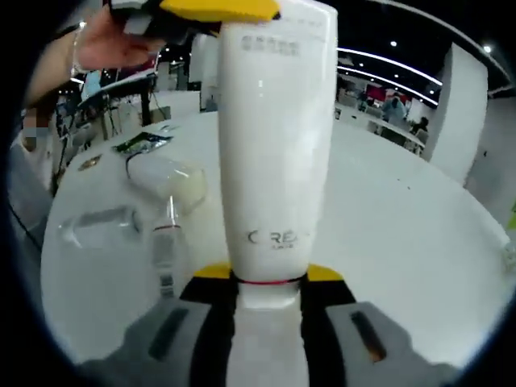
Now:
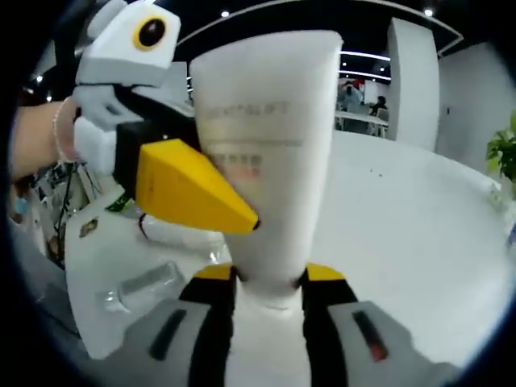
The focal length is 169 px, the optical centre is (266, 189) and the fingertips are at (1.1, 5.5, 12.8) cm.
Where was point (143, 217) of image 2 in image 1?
[133, 156]
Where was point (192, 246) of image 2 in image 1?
[162, 194]
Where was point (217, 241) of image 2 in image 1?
[189, 196]
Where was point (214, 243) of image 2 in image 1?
[184, 197]
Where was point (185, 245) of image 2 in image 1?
[156, 191]
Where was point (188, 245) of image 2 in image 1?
[159, 192]
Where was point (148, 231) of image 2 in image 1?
[131, 171]
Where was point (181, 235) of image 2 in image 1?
[155, 179]
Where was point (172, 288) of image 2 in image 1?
[124, 234]
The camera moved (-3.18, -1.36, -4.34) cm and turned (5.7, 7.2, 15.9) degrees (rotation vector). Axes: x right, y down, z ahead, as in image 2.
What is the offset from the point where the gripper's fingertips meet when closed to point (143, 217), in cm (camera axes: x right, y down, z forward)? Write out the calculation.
Same point in image 1: (133, 156)
Lens distortion: too large to triangulate
Estimated depth ≈ 19.7 cm
Right of the camera ≈ -18.0 cm
Down from the camera ≈ 4.1 cm
From the fingertips = (right, down, depth) - fingertips = (-18.0, 4.1, 19.7) - (1.1, 5.5, 12.8) = (-19.1, -1.4, 6.9) cm
Between the fingers? no
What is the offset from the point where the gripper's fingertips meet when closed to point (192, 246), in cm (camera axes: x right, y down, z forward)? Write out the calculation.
Same point in image 1: (162, 194)
Lens distortion: too large to triangulate
Estimated depth ≈ 18.6 cm
Right of the camera ≈ -9.2 cm
Down from the camera ≈ 7.0 cm
From the fingertips = (right, down, depth) - fingertips = (-9.2, 7.0, 18.6) - (1.1, 5.5, 12.8) = (-10.3, 1.5, 5.8) cm
Between the fingers? no
